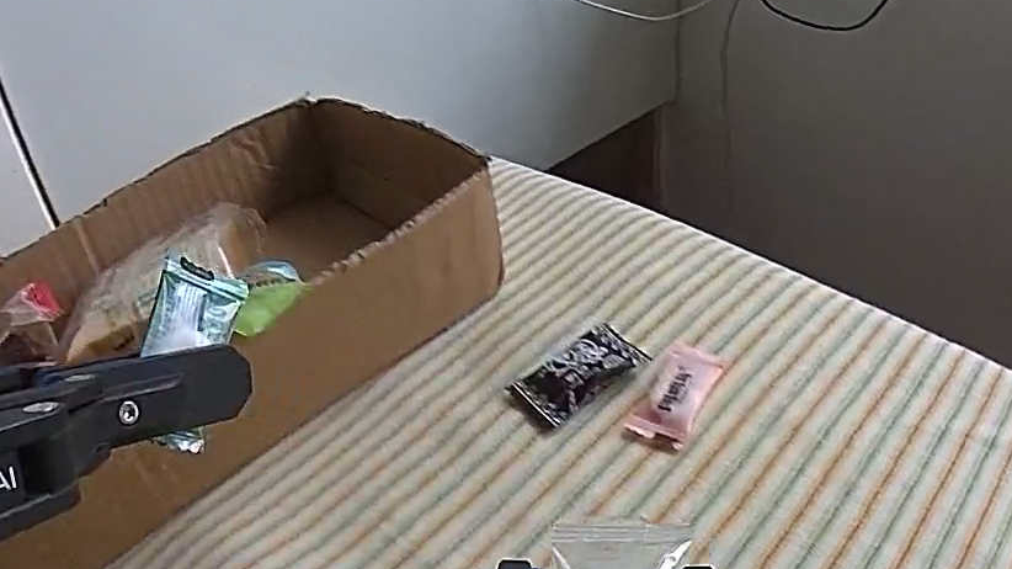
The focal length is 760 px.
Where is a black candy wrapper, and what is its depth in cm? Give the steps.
Location: (601, 354)
Edge pixels: (527, 411), (624, 339)
Apparent size = √((624 - 527)² + (411 - 339)²) = 121 px
Physical size ≈ 4.8 cm
Depth = focal length × physical size / apparent size = 760 × 4.8 / 121 = 30.1 cm
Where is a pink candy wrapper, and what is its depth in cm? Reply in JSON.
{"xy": [683, 376], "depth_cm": 28.9}
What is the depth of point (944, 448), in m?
0.262
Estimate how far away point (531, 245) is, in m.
0.365
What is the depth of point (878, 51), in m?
0.594
